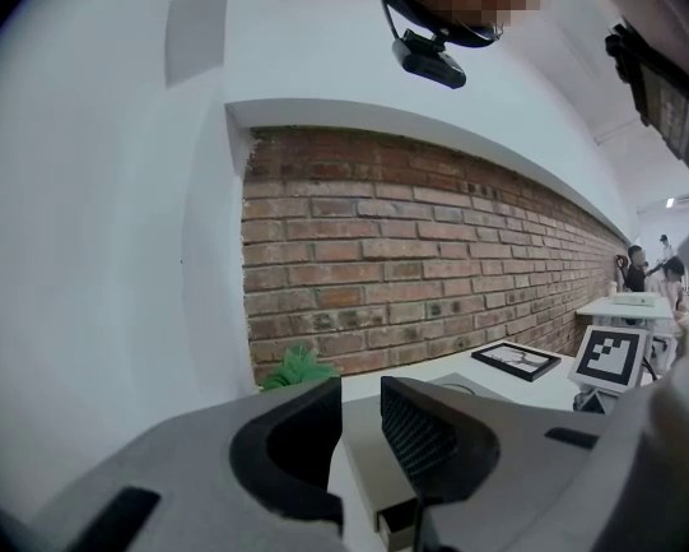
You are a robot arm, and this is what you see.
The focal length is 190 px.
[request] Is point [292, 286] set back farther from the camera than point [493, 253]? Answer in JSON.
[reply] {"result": false}
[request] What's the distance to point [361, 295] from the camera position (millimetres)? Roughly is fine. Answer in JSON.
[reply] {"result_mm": 483}
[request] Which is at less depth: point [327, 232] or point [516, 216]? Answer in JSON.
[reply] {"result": "point [327, 232]"}
